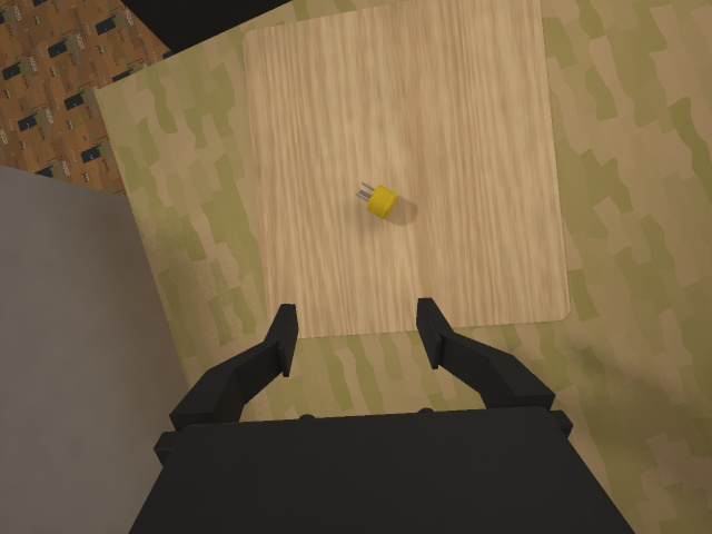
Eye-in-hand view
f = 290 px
The range from the camera to the spot at [343, 359] is 33.0 cm.
Going straight from the spot at [343, 359] to the plug seen at [378, 200] covers 17.9 cm.
Going straight from the spot at [615, 139] to the spot at [524, 228] covers 12.6 cm.
The image puts the spot at [615, 139] at a depth of 29.8 cm.
The depth of the spot at [240, 12] is 59.2 cm.
